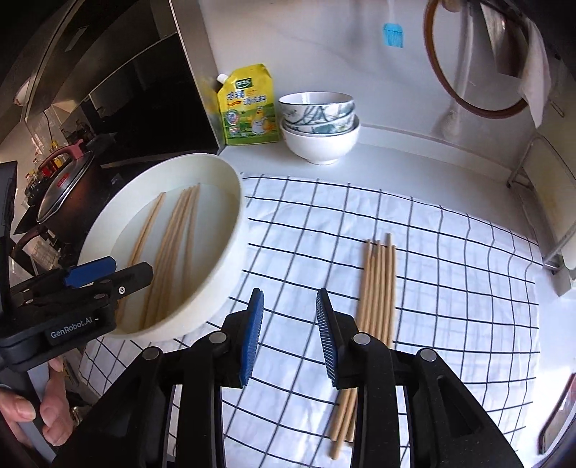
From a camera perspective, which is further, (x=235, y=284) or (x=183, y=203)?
(x=183, y=203)

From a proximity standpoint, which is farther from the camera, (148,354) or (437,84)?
(437,84)

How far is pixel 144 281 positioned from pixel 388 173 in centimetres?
38.2

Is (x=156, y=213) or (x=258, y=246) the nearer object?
(x=258, y=246)

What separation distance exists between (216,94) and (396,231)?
0.439 metres

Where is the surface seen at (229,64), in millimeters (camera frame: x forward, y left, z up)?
(330, 122, 373)

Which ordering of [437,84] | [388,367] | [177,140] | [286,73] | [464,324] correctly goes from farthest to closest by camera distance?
[177,140] > [286,73] > [437,84] > [464,324] > [388,367]

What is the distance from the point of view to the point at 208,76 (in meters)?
0.327

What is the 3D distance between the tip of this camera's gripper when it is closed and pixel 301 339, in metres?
0.110

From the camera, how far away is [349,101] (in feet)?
0.865

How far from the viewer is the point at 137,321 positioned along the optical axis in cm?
22.1

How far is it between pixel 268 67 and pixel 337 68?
13.2 cm

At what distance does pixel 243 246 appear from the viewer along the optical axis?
0.236 m

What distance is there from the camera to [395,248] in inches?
10.27

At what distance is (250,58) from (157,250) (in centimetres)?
39.1

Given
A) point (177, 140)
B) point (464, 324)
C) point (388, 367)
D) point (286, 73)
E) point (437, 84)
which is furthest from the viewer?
point (177, 140)

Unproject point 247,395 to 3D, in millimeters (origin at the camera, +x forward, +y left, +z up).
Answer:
(190, 44, -157)

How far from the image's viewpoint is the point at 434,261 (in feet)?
0.800

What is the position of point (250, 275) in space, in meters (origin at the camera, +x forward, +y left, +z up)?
(0.269, 0.048, -0.037)

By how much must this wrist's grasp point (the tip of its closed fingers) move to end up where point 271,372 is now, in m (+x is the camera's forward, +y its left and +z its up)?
(0.073, 0.019, -0.094)

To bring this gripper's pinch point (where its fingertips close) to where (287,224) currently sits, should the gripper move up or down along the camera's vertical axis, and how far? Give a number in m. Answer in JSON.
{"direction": "up", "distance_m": 0.066}

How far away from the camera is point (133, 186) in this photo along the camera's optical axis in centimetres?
31.0

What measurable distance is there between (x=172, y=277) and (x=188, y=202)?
5.00 inches

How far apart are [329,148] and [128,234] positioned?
366mm

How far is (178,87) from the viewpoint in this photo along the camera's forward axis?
1.024ft

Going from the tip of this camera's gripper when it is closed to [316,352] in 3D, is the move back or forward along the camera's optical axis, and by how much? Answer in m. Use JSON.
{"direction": "forward", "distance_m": 0.080}

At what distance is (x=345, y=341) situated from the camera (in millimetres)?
79
